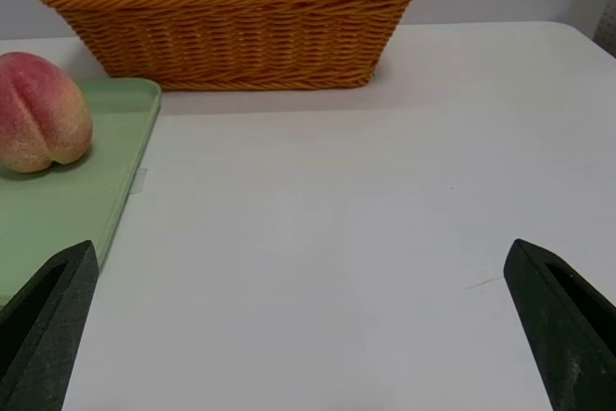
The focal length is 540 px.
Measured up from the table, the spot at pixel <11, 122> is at 45 mm.
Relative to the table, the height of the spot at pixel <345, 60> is 24 mm.
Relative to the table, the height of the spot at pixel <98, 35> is 51 mm.
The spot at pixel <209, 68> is 19 mm above the table.
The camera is 184 mm above the table.
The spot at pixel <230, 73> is 16 mm above the table.
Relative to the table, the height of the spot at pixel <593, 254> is 0 mm.
